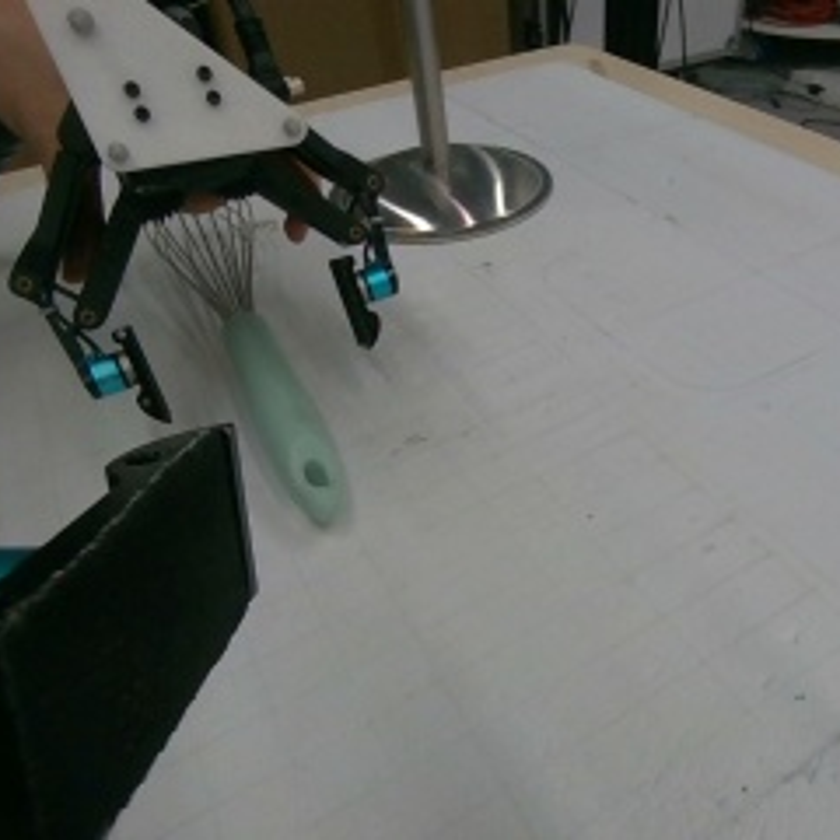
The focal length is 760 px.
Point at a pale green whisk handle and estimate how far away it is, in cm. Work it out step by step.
Pixel: (288, 428)
Edge pixels: (253, 435), (310, 401)
Size in pixels = sqrt((310 - 253)^2 + (435 - 401)^2) = 66 px
Real size: about 2.6 cm
Distance = focal length * real size / size in pixels = 760 * 2.6 / 66 = 29.9 cm
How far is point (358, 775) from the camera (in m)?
0.21
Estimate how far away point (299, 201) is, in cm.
29.4
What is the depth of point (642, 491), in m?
0.29
